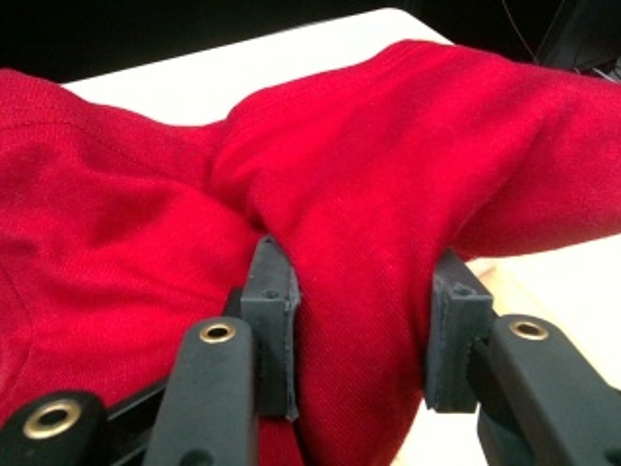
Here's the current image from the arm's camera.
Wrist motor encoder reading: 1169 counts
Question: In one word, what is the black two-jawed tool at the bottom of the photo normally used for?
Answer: Gripping

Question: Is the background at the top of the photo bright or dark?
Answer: The background at the top is very dark.

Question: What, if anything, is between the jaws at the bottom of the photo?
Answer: A bunched-up part of a red cloth is between the jaws.

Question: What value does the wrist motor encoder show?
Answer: The wrist motor encoder shows 1169 counts.

Question: From the red fabric seen at x=385, y=166, how far is the table seen at x=218, y=88? Reply in plain English.
Answer: About 35.9 centimeters.

Question: how far behind the red fabric seen at x=385, y=166, depth-wise, is the point at x=121, y=136? Reply in plain English.
Answer: The gap is 2.9 centimeters.

Question: Tell me how far into the scene the table seen at x=218, y=88 sits, measured from the camera. Reply in plain English.
Answer: Roughly 41.4 centimeters from the viewpoint.

